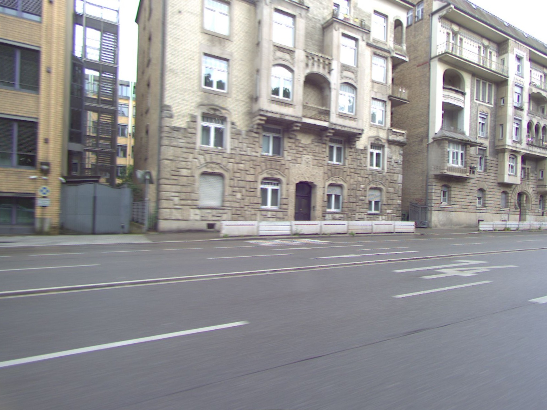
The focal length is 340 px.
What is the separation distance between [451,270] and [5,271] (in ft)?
33.6

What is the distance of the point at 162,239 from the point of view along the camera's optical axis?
15770mm

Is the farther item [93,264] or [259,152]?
[259,152]

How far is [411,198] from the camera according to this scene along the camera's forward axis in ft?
103

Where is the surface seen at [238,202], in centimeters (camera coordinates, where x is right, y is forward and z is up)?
(-213, 2079, 15)

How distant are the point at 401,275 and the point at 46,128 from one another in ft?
70.1

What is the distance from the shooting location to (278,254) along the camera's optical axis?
424 inches

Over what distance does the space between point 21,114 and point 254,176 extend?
13.7 meters

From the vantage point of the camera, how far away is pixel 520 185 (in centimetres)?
3690

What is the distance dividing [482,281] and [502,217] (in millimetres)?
34944

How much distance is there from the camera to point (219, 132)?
20599mm

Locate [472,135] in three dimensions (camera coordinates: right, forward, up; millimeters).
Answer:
(19463, 32750, 6526)

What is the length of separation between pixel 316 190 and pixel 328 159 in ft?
8.53

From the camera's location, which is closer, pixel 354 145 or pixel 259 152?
pixel 259 152

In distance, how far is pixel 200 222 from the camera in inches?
772

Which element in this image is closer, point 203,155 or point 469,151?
point 203,155

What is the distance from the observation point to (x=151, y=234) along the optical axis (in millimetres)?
17455

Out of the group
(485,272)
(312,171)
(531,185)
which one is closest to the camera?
(485,272)

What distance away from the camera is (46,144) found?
20022mm

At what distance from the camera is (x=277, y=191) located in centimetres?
2250

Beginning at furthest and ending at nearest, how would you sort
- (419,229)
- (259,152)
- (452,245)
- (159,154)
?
(419,229), (259,152), (159,154), (452,245)

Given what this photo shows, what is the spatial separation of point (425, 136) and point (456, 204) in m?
6.97

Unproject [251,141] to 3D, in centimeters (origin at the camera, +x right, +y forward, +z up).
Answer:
(-135, 2116, 385)
